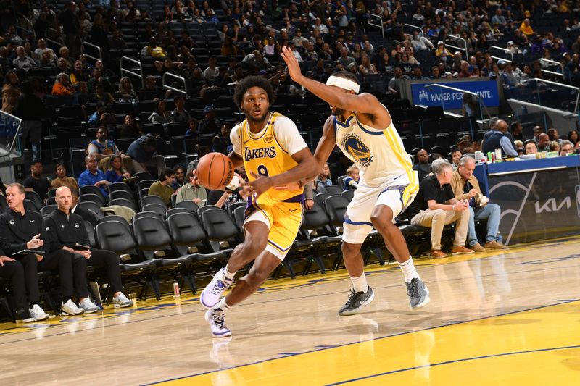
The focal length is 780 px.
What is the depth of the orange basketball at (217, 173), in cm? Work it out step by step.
Edge pixels: (214, 152), (214, 190)
Physical size: about 27.6 cm
Size in the image = 190 - 152 = 38 px
Distance from the camera = focal length * physical size / size in the image = 780 * 27.6 / 38 = 566.5 cm
